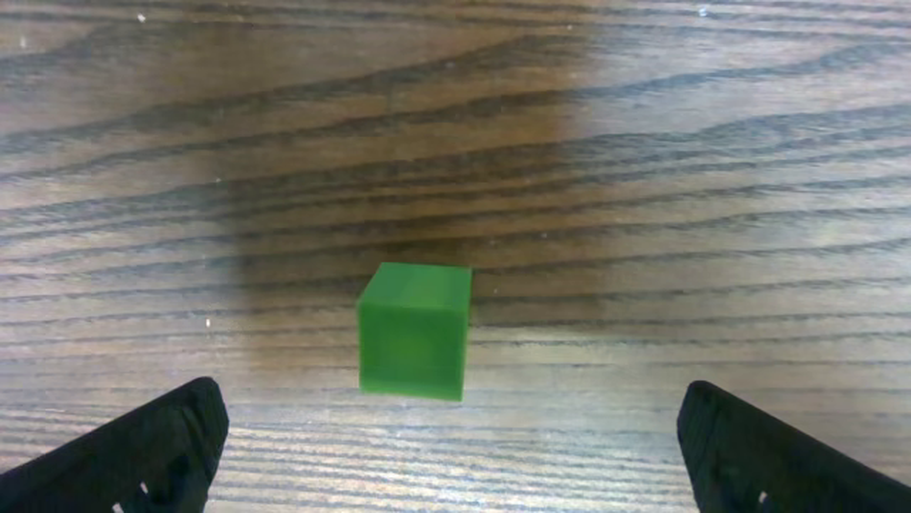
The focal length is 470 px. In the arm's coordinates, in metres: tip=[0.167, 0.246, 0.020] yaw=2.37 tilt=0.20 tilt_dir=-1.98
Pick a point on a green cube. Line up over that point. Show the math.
Green cube: at (414, 331)
Going straight down, the gripper lands at: (458, 375)
Offset right in the picture ≈ -0.010 m
Offset up in the picture ≈ 0.011 m
Picture right, in the arm's axes = (cos(yaw), sin(yaw)) = (cos(2.37), sin(2.37)) = (-0.717, 0.697)
Picture up, in the arm's axes = (-sin(yaw), cos(yaw)) = (-0.697, -0.717)
Move = offset right × picture right + offset up × picture up = -0.010 × (-0.717, 0.697) + 0.011 × (-0.697, -0.717) = (0.000, -0.015) m
New position = tip + move = (0.167, 0.246) + (0.000, -0.015) = (0.167, 0.231) m
Length of the move = √(0.000² + (-0.015)²) = 0.015 m
Lined up before moving (within 0.02 m)? 0.015 < 0.02, so yes
